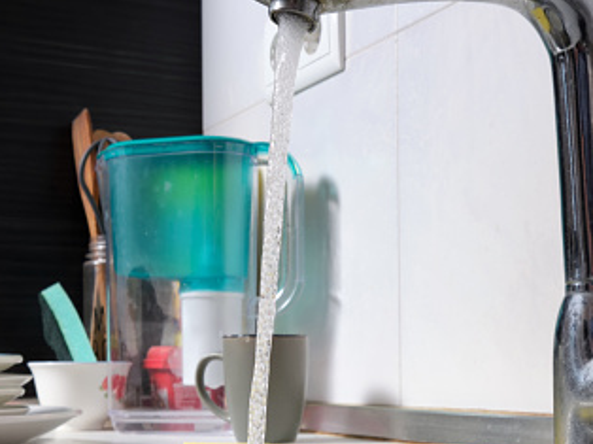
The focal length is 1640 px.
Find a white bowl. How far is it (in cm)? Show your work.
Pixel: (76, 390)
Edge pixels: (33, 376), (106, 399)
Size in the image = sqrt((106 - 33)^2 + (399 - 376)^2) = 77 px
Physical size: about 6.4 cm
Distance from the camera = focal length * physical size / size in the image = 1640 * 6.4 / 77 = 136.3 cm
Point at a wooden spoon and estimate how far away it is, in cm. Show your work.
Pixel: (89, 170)
Edge pixels: (82, 110), (93, 237)
Size in the image = sqrt((93 - 82)^2 + (237 - 110)^2) = 127 px
Physical size: about 12.0 cm
Distance from the camera = focal length * physical size / size in the image = 1640 * 12.0 / 127 = 155.0 cm
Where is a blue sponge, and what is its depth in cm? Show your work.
Pixel: (65, 327)
Edge pixels: (48, 288), (80, 361)
Size in the image = sqrt((80 - 48)^2 + (361 - 288)^2) = 80 px
Physical size: about 7.0 cm
Distance from the camera = focal length * physical size / size in the image = 1640 * 7.0 / 80 = 143.5 cm
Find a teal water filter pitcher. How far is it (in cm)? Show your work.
Pixel: (184, 265)
Edge pixels: (153, 427), (206, 136)
Size in the image = sqrt((206 - 153)^2 + (427 - 136)^2) = 296 px
Physical size: about 24.2 cm
Distance from the camera = focal length * physical size / size in the image = 1640 * 24.2 / 296 = 134.1 cm
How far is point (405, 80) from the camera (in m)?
1.245
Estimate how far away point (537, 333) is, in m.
1.107
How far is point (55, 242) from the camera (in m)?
1.588
